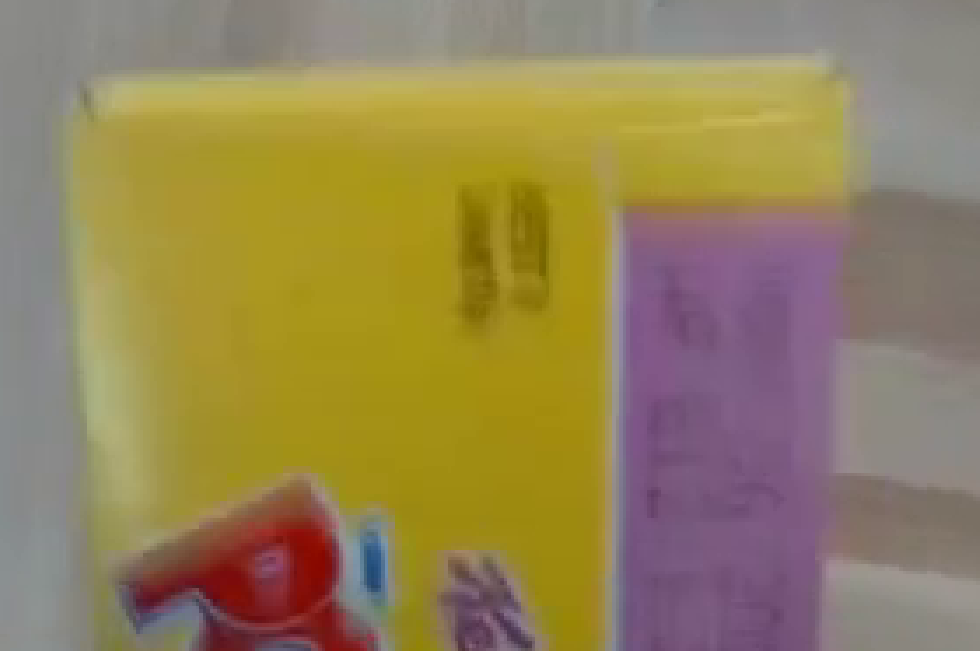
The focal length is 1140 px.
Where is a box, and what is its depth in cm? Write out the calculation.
Location: (456, 281)
Edge pixels: (96, 589), (817, 589)
Size in the image = 817 − 96 = 721 px
Physical size ≈ 4.1 cm
Depth = focal length × physical size / size in the image = 1140 × 4.1 / 721 = 6.5 cm
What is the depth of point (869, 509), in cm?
23.1
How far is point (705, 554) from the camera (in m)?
0.064
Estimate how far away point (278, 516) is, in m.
0.063
